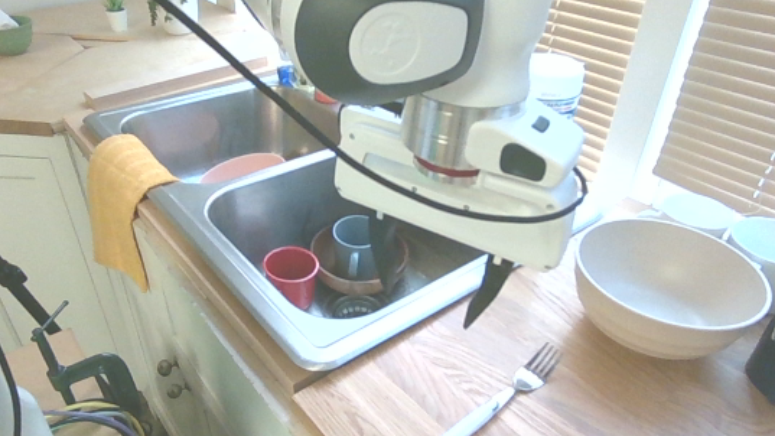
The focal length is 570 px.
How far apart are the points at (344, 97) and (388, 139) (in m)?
0.118
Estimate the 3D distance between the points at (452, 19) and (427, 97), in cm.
7.3
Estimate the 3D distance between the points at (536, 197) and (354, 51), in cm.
16.6
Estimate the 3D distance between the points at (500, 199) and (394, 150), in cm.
8.9
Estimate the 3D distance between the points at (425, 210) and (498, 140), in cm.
10.0
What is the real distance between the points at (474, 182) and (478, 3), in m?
0.141
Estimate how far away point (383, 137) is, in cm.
44.2
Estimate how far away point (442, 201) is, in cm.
44.1
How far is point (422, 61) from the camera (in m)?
0.314
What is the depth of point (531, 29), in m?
0.342
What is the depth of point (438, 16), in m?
0.302
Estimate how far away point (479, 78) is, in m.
0.355
